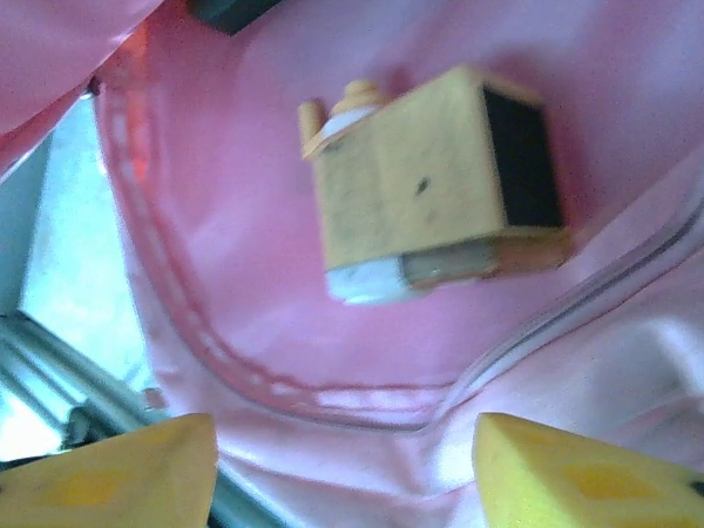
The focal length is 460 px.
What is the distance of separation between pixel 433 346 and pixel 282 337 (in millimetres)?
75

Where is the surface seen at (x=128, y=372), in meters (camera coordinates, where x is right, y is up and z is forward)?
(-0.184, -0.089, 0.375)

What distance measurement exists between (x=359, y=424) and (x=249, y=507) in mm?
158

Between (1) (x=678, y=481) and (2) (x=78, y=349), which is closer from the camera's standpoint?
(1) (x=678, y=481)

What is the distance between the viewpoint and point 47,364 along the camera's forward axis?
45.3 cm

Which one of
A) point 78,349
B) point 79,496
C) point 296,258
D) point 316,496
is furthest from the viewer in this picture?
point 78,349

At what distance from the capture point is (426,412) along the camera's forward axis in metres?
0.18

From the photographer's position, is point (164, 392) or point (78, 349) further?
point (78, 349)

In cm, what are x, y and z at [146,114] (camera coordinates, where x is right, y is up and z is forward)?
(-11.5, 8.3, 25.3)

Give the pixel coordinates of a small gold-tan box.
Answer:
(419, 187)

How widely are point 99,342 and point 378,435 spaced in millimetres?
321

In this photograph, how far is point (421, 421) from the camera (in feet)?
0.58

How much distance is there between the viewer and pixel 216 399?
208 mm

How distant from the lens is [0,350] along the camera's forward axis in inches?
20.08

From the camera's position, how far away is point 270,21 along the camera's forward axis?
0.24 metres

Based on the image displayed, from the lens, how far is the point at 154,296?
22.7 cm

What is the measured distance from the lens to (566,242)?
15.6 centimetres

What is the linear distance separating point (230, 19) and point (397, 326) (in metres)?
0.19
